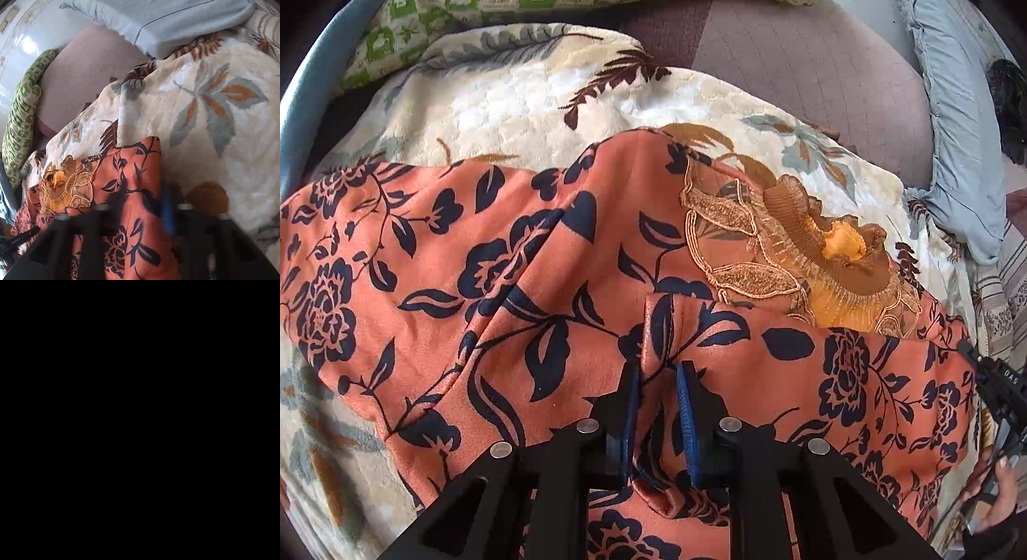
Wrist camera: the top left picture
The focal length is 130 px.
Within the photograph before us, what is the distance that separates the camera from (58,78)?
34.3 centimetres

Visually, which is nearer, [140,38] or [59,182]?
[140,38]

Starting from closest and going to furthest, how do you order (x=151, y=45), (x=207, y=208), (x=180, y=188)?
(x=207, y=208) < (x=180, y=188) < (x=151, y=45)

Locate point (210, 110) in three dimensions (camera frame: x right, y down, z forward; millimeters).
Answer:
(92, -40, 155)

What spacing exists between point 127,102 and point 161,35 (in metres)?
0.14

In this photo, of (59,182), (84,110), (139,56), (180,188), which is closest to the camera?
(180,188)

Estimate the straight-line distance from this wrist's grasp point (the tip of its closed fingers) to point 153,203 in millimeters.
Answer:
34

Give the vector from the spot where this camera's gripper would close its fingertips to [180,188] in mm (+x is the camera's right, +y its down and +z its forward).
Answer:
(43, 11, 11)

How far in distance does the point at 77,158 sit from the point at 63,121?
22.7 centimetres

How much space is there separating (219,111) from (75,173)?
0.828 feet

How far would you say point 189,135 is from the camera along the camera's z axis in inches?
6.27

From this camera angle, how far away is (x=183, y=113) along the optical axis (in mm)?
178

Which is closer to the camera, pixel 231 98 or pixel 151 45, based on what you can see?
pixel 231 98

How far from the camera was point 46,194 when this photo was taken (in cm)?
25.5

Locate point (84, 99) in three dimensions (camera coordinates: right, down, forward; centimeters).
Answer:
(-16.9, -12.5, 36.8)

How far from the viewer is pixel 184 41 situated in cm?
18.9

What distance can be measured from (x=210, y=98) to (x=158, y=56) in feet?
0.47

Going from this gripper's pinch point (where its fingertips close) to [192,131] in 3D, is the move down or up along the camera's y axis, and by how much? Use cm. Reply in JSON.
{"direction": "up", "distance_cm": 5.4}

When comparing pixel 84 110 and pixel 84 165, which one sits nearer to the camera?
pixel 84 165

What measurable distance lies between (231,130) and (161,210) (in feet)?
0.39

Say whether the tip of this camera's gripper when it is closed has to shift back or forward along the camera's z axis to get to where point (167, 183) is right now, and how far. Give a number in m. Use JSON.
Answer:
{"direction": "forward", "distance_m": 0.023}

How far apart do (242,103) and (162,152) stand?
0.13 m

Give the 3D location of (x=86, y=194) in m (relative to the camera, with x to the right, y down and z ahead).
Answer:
(-0.088, 0.087, 0.190)

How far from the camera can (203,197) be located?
0.12 meters

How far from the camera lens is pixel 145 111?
0.22m

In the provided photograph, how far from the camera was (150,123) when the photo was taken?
0.661ft

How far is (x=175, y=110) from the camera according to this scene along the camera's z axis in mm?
188
